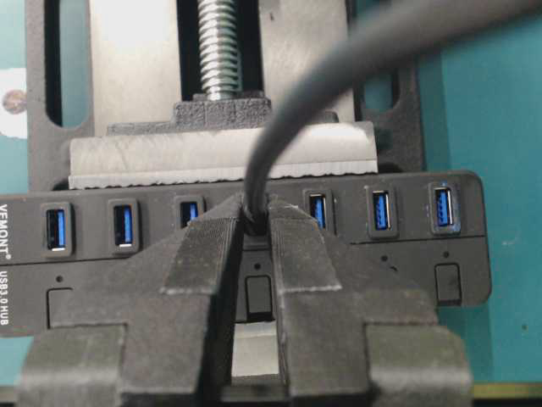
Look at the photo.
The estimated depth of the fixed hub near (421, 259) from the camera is 17.9 cm.
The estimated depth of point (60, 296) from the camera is 17.2 cm.
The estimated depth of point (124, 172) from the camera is 17.8 cm.
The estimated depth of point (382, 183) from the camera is 18.1 cm.
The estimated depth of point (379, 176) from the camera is 18.2 cm.
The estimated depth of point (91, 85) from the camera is 20.7 cm.
